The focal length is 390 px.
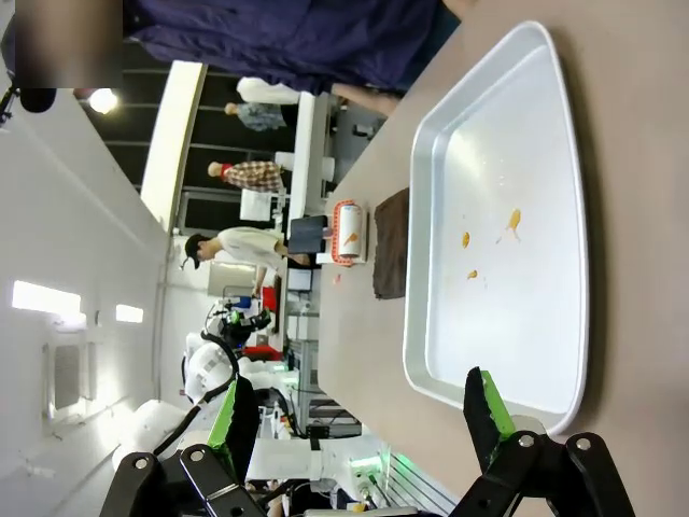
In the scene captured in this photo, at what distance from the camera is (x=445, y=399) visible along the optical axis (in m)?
0.39

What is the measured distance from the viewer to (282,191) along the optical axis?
15.169 feet

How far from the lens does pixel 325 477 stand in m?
0.94

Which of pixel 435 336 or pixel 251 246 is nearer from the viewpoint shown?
pixel 435 336

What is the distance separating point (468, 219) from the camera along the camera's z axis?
43.3 centimetres

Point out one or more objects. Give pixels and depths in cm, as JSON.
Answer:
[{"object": "silver tray", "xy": [517, 312], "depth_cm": 33.4}]

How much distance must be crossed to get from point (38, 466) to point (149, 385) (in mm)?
2953

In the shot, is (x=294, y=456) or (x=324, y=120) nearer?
(x=294, y=456)

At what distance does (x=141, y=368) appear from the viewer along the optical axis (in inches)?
175.60

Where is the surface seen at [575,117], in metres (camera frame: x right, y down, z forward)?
(0.188, -0.121, 0.267)

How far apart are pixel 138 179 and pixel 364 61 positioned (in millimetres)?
5056

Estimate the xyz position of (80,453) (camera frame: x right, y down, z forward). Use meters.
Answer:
(-2.280, 1.616, 2.580)

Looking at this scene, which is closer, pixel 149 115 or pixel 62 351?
pixel 62 351

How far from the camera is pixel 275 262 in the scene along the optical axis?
2.62m

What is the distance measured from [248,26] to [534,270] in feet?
1.98

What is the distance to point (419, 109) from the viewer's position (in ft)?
1.95

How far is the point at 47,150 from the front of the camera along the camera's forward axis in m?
2.05

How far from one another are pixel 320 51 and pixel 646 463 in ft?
2.39
